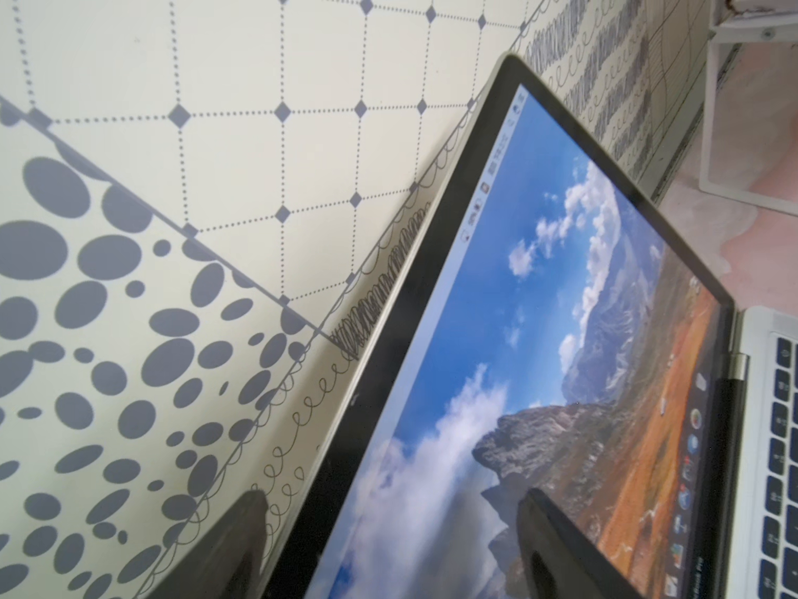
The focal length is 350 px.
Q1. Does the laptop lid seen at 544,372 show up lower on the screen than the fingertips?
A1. no

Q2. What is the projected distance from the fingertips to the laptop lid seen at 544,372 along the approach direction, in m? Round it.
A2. 0.05 meters

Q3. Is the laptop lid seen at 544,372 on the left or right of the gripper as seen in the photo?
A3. right

